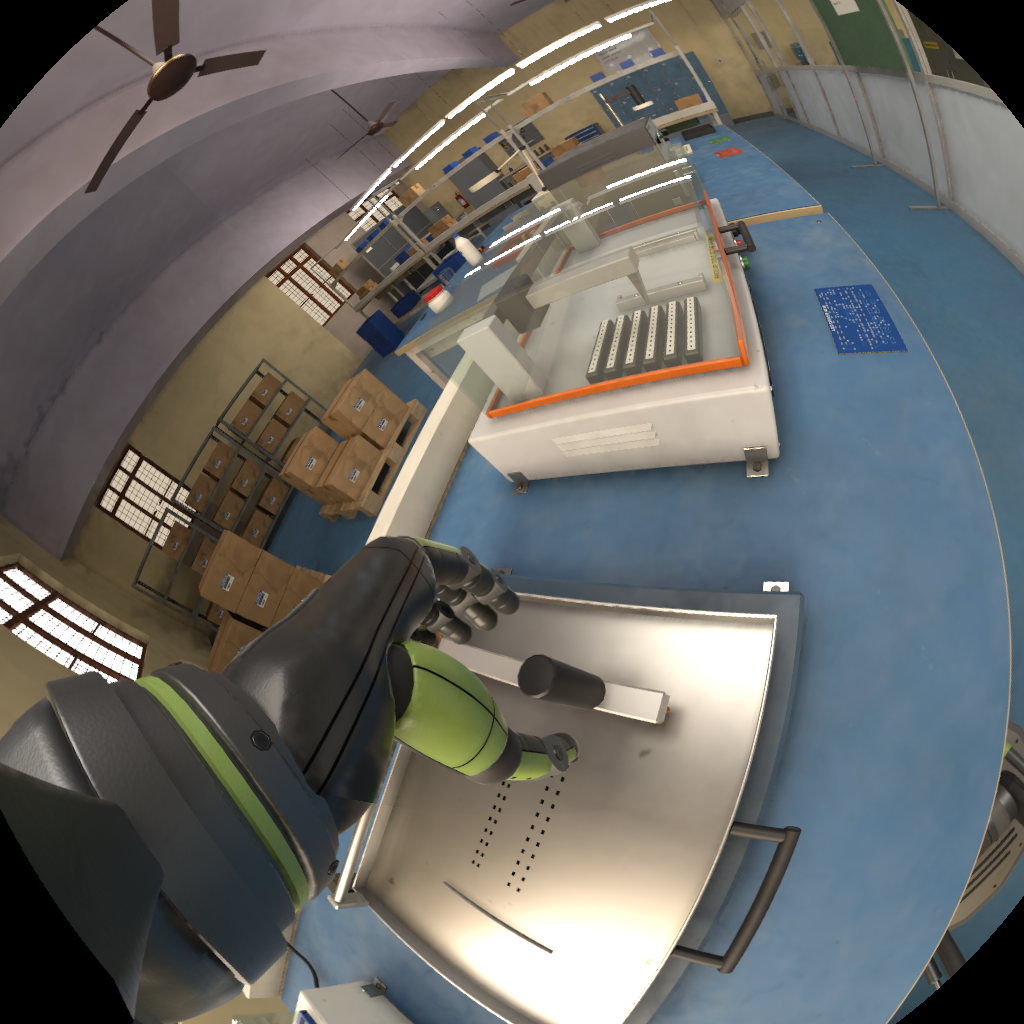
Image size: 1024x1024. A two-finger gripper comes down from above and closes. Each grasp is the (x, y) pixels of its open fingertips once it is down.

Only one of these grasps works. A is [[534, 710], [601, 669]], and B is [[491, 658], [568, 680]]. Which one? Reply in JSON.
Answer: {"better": "A", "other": "finger_hits_object"}

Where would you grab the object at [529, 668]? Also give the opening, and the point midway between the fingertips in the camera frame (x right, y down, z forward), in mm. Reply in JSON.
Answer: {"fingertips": [[569, 745], [584, 629]], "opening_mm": 68, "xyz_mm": [37, 97, 198]}

